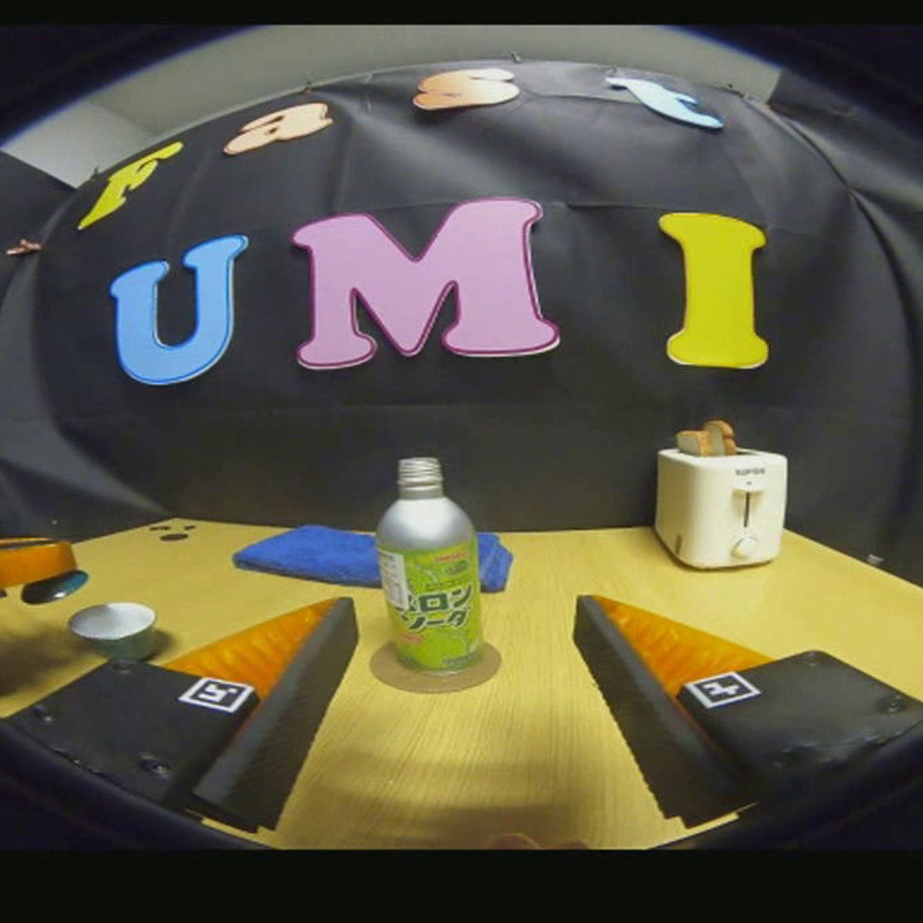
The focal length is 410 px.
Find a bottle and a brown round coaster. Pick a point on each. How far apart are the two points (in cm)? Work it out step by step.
Bottle: pixel (426, 536), depth ≈ 23.1 cm
Brown round coaster: pixel (396, 675), depth ≈ 26.1 cm
Gap in the image plane ≈ 13.0 cm
Depth gap = 26.1 − 23.1 = 3.0 cm
Distance = √(gap in the image plane² + depth gap²) = √(13.0² + 3.0²) = 13.3 cm
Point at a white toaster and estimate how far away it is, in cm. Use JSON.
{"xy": [720, 489], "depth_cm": 37.2}
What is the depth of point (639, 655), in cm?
9.4
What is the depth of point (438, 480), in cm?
24.5
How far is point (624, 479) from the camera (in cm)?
55.8
